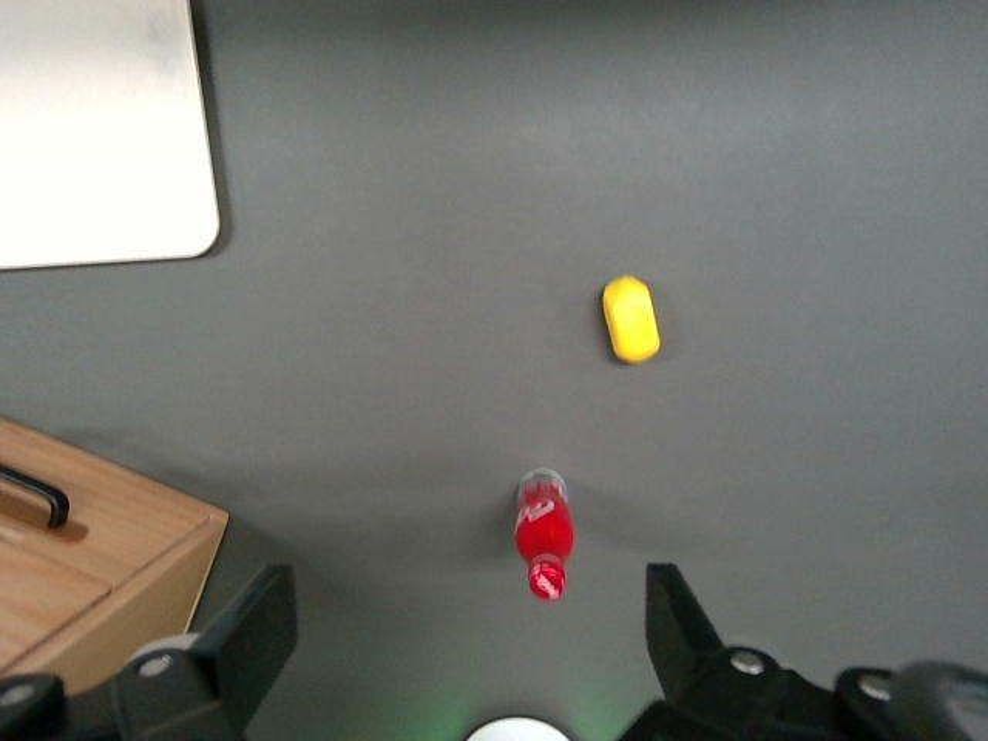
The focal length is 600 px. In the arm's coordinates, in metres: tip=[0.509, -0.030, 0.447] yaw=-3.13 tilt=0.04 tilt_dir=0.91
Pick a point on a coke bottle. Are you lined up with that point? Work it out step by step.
Coke bottle: pixel (544, 534)
Where the gripper would land: (506, 350)
Error right in the picture ≈ 0.031 m
Error up in the picture ≈ -0.138 m
Picture right, in the arm's axes = (cos(yaw), sin(yaw)) = (cos(-3.13), sin(-3.13)) = (-1.000, -0.012)
Picture up, in the arm's axes = (-sin(yaw), cos(yaw)) = (0.012, -1.000)
Move = error right * picture right + error up * picture up = 0.031 * (-1.000, -0.012) + (-0.138) * (0.012, -1.000) = (-0.033, 0.138) m
New position = tip + move = (0.509, -0.030) + (-0.033, 0.138) = (0.476, 0.108) m
Length of the move = sqrt((-0.033)^2 + 0.138^2) = 0.142 m
Lined up (within 0.02 m)? 0.142 >= 0.02, so no
